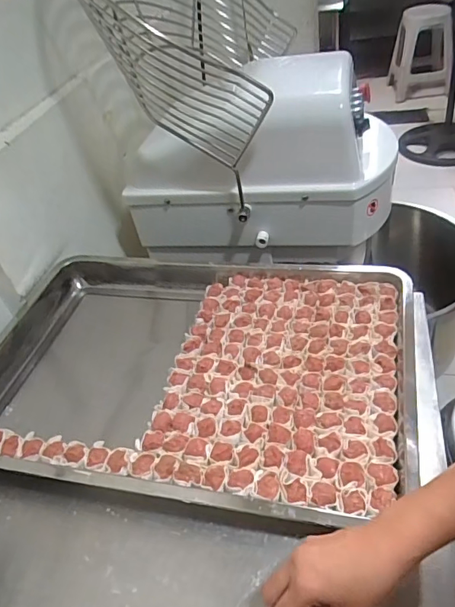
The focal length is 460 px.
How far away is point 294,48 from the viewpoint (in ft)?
3.407

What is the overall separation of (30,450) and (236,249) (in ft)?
1.816

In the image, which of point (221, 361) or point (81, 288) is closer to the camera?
point (221, 361)

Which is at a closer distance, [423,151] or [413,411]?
[413,411]

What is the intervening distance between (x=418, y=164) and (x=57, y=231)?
2032 millimetres

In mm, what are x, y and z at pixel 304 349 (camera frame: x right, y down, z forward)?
(104, 61, 617)

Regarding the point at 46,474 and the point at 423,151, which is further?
the point at 423,151

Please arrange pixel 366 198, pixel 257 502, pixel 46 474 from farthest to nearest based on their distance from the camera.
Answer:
pixel 366 198 > pixel 46 474 > pixel 257 502

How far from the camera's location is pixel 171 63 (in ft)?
2.328

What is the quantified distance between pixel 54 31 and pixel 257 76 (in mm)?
404

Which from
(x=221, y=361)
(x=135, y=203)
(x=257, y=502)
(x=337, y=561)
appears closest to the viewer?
(x=337, y=561)

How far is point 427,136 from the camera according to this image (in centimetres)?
243.8

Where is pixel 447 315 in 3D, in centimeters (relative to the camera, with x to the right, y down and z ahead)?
(44.8, 2.4, 92.2)

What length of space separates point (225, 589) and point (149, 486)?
0.124 metres

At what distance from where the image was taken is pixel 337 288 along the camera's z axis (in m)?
0.685

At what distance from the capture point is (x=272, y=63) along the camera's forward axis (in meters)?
0.942

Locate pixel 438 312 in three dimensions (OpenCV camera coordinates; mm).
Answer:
(430, 18, 922)

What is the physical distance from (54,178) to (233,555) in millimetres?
700

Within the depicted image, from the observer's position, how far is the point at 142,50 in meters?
0.701

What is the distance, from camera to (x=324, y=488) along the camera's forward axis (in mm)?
469

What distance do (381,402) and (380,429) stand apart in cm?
3.5

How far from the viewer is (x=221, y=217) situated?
91.1 cm

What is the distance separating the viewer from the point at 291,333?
639mm
